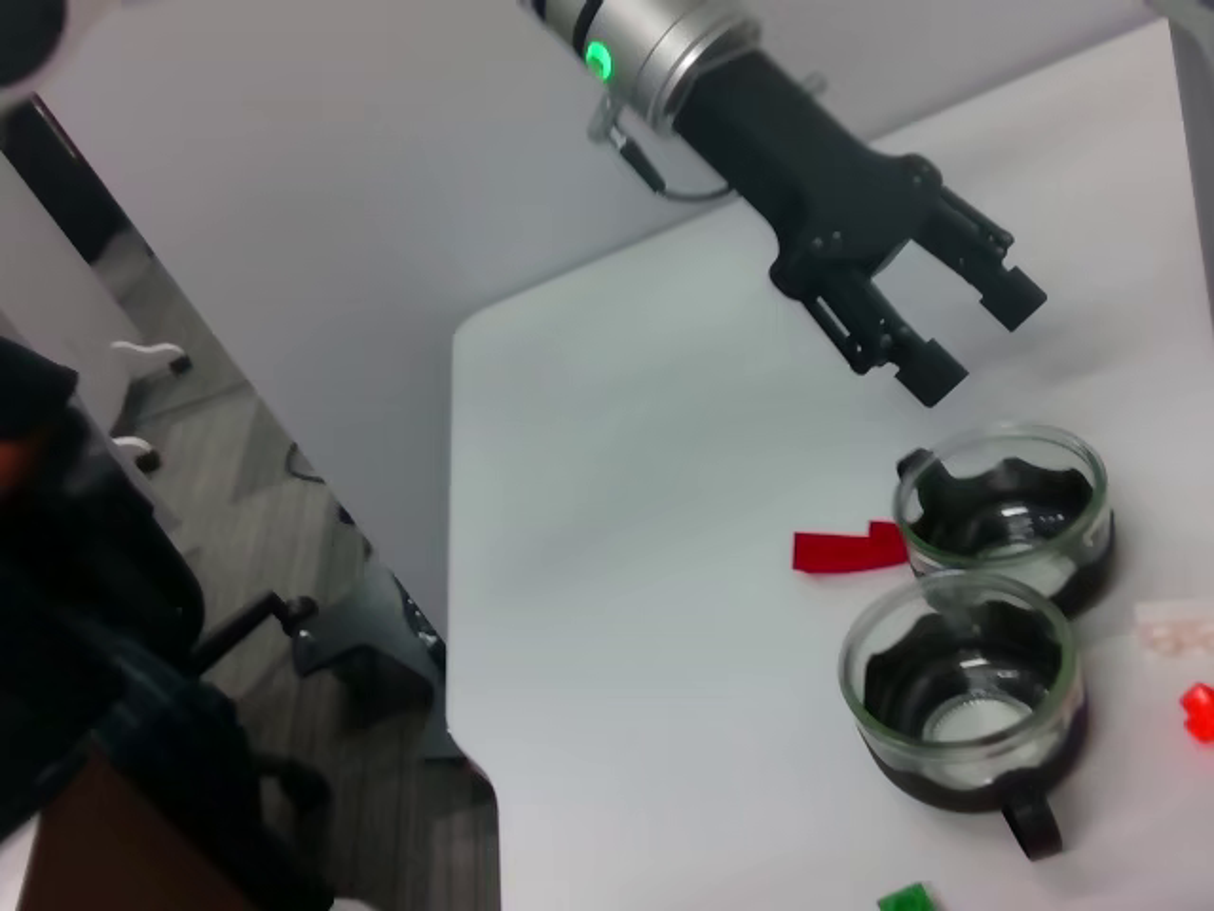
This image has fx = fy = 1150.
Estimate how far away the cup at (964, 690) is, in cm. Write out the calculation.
Real size ≈ 8.2 cm
Endpoints: (939, 808), (989, 574)
Apparent size = √((989 − 939)² + (808 − 574)²) = 239 px
Depth = focal length × real size / apparent size = 1150 × 8.2 / 239 = 39.5 cm
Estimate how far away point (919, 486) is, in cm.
45.9
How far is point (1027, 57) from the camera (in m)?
0.77
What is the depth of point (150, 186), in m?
0.75
